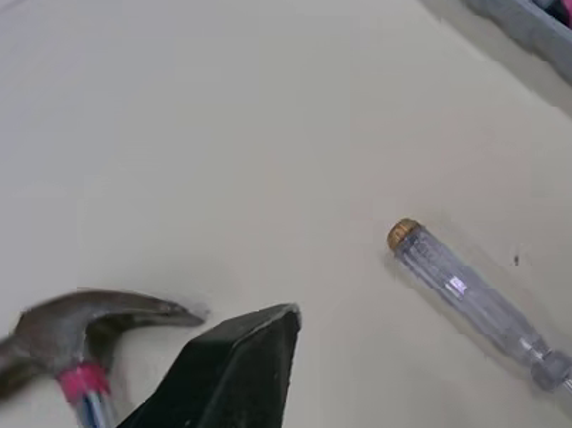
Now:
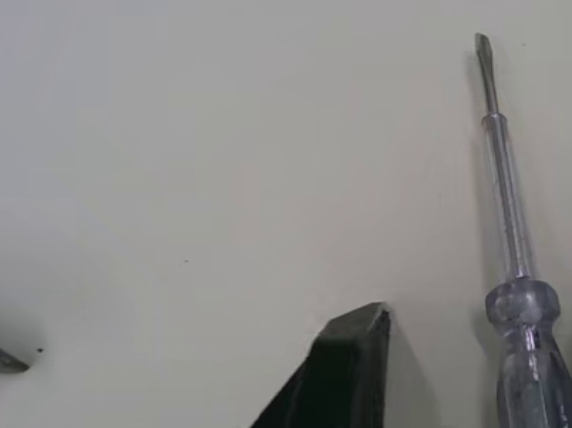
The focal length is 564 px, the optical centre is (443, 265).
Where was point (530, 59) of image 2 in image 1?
[443, 96]
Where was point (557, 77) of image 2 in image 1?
[460, 104]
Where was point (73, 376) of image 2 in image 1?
hidden
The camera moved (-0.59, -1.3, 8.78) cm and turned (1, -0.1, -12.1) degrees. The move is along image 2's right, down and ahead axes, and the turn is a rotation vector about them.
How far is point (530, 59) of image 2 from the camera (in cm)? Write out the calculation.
Same point in image 1: (443, 96)
Lens distortion: small
With the camera's turn undone = (443, 96) rotated by (-1, 0.1, 12.1) degrees = (478, 110)
Disparity in x = 478 - 530 = -52 px
Pixels from centre = 478 - 443 = 35 px
Depth = (focal length × move right - pixels from centre × move ahead) / disparity = (564 × (-0.59) - 35 × 8.78) / (-52) = (-332.76 - 307.3) / (-52) = -640.06 / (-52) = 12.3 cm
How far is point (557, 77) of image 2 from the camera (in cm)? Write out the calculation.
Same point in image 1: (460, 104)
Lens distortion: small
With the camera's turn undone = (460, 104) rotated by (-1, 0.1, 12.1) degrees = (493, 122)
Disparity in x = 493 - 557 = -64 px
Pixels from centre = 493 - 443 = 50 px
Depth = (focal length × move right - pixels from centre × move ahead) / disparity = (564 × (-0.59) - 50 × 8.78) / (-64) = (-332.76 - 439) / (-64) = -771.76 / (-64) = 12.1 cm
